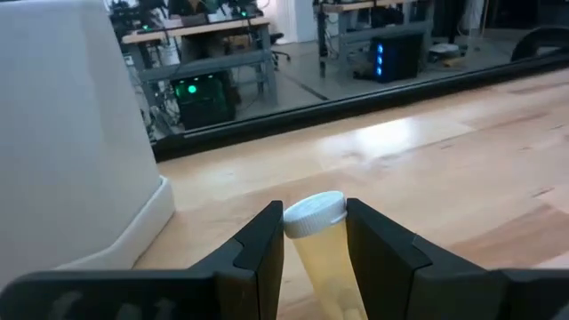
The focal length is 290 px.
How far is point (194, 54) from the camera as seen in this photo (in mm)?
2723

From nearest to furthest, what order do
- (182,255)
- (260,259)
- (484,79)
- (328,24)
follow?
(260,259) → (182,255) → (484,79) → (328,24)

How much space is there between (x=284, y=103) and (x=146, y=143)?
3011mm

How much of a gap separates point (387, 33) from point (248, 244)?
3.794m

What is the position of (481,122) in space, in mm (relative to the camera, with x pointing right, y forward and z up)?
(201, 296, 42)

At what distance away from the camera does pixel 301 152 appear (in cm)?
28.3

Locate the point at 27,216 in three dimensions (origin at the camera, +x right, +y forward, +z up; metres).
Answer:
(-0.120, 0.131, -0.025)

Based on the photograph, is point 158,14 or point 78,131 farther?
point 158,14

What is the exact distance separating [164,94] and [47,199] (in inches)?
105.42

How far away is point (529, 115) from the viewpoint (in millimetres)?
298

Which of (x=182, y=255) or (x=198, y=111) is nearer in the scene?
(x=182, y=255)

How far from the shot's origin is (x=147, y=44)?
2522 millimetres

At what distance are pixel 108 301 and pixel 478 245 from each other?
185 mm

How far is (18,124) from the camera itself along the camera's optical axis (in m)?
0.118

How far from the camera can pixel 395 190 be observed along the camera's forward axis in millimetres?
215

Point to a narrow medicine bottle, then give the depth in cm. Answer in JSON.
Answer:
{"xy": [317, 244], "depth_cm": 10.6}

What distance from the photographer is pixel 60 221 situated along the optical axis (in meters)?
0.142

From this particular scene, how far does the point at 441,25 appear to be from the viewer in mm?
4167
